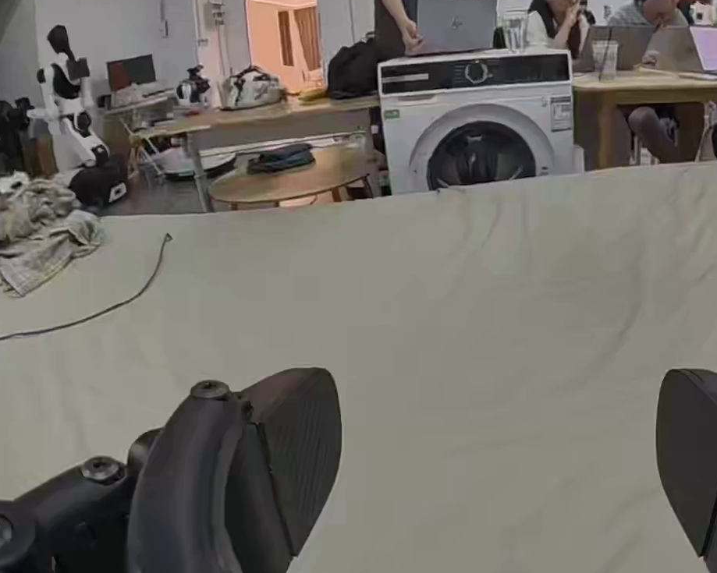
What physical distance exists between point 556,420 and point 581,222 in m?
0.439

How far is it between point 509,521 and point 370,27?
6148mm

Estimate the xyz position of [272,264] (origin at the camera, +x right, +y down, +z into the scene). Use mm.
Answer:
(-143, -32, 744)

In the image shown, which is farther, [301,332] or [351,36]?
[351,36]

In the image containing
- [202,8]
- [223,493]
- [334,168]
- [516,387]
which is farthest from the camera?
[202,8]

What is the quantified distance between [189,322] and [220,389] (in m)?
0.577

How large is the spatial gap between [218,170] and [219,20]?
10.453ft

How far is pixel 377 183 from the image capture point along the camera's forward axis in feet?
5.538

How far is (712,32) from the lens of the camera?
1069 mm

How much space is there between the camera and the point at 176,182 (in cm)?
396.9

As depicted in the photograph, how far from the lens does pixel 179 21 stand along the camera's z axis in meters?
5.079

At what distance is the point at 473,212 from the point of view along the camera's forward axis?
80.3cm

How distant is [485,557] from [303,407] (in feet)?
0.843

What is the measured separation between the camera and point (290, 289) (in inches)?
25.92

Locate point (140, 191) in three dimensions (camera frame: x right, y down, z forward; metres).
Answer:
(-2.063, -0.741, 3.858)

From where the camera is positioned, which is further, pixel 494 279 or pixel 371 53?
pixel 371 53

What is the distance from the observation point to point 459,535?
29.0 centimetres

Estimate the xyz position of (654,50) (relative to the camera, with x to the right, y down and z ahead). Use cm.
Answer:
(114.5, -91.7, 129.1)

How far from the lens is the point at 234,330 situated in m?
0.585

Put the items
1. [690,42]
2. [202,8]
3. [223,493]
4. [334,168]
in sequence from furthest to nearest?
[202,8]
[334,168]
[690,42]
[223,493]

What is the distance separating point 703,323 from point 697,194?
0.454 metres

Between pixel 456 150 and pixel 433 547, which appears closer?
pixel 433 547

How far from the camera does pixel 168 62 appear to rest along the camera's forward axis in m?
5.370
